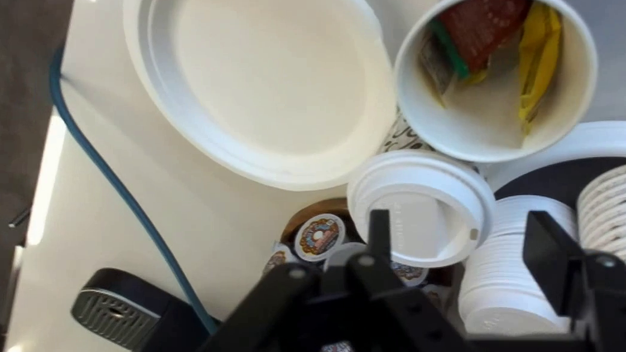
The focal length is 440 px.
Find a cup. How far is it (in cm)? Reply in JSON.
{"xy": [468, 125], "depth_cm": 24.3}
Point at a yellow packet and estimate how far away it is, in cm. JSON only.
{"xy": [538, 45], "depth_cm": 23.4}
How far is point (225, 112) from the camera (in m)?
0.395
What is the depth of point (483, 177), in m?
0.264
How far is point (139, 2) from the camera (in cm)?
32.1
